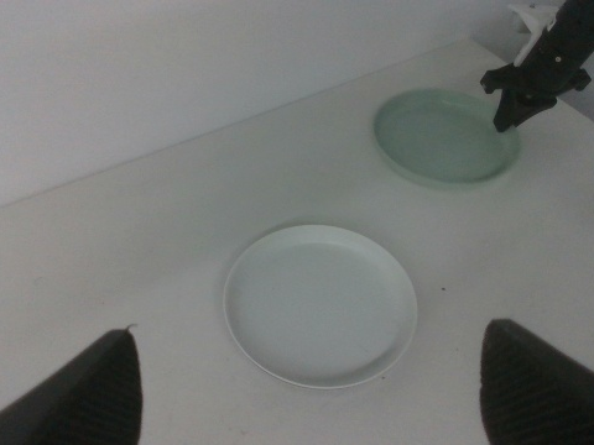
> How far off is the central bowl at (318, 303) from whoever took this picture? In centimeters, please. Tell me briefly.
It's roughly 56.0 centimeters from the lens.
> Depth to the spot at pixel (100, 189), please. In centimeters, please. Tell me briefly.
Roughly 65.5 centimeters from the viewpoint.
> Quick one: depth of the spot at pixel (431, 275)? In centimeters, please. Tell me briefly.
It's roughly 58.7 centimeters from the lens.
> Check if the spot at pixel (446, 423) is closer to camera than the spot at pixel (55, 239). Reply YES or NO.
YES
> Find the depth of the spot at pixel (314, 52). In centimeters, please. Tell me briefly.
Roughly 74.0 centimeters.
